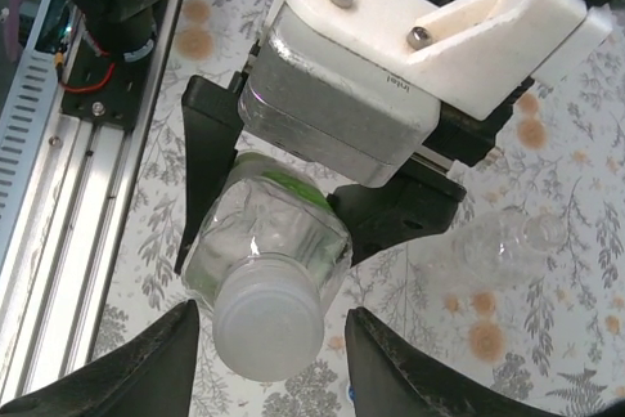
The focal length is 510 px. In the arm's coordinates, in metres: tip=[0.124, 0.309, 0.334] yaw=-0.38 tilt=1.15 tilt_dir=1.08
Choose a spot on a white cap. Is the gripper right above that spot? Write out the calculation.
White cap: pixel (269, 327)
Going straight down, the gripper lands at: (270, 316)
Error right in the image ≈ -0.002 m
Error up in the image ≈ -0.004 m
Image right, in the arm's axes = (cos(yaw), sin(yaw)) = (cos(-0.38), sin(-0.38)) = (0.929, -0.371)
Image up, in the arm's axes = (-sin(yaw), cos(yaw)) = (0.371, 0.929)
Move = error right × image right + error up × image up = -0.002 × (0.929, -0.371) + (-0.004) × (0.371, 0.929) = (-0.003, -0.003) m
New position = tip + move = (0.124, 0.309) + (-0.003, -0.003) = (0.121, 0.306) m
Distance to move = √((-0.003)² + (-0.003)²) = 0.004 m
Lined up (within 0.02 m)? 0.004 < 0.02, so yes
